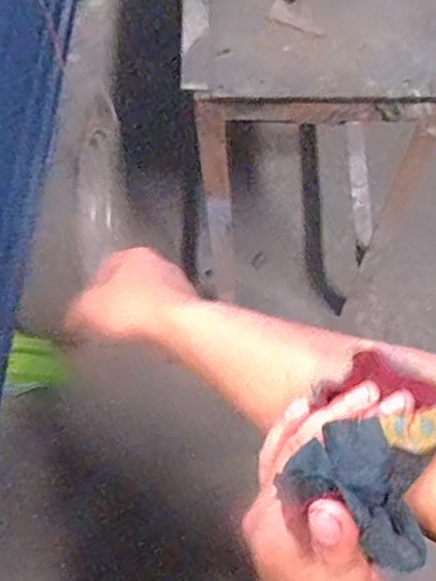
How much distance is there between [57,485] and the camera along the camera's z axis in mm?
1322

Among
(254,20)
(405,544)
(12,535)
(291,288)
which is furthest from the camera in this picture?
(12,535)

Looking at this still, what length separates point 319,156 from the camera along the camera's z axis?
0.914 meters

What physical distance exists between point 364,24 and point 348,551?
0.823 m

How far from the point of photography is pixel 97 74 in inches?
41.09

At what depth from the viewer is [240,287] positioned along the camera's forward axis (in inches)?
40.82

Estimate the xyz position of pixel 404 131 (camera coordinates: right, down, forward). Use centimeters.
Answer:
(26.2, -22.1, 86.6)

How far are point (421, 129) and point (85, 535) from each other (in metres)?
1.038

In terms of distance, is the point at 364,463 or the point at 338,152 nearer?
the point at 364,463

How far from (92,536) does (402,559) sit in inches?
46.35

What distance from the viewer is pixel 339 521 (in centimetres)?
24.5

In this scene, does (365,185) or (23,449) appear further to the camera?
(23,449)

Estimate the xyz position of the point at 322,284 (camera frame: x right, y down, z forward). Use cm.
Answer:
(17.4, -0.9, 101.3)

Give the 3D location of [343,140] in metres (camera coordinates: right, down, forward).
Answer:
(0.182, -0.213, 0.893)

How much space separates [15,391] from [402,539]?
1170 millimetres

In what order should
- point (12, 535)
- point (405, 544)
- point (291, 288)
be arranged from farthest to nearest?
point (12, 535) → point (291, 288) → point (405, 544)

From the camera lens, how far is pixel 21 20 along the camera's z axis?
74.6 cm

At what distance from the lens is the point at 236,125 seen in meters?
0.899

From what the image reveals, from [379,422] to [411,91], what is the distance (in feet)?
2.194

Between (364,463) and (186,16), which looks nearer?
(364,463)

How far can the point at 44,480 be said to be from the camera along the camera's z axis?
4.315 ft

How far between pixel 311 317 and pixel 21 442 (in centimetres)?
69.1

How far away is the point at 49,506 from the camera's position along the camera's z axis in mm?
1314
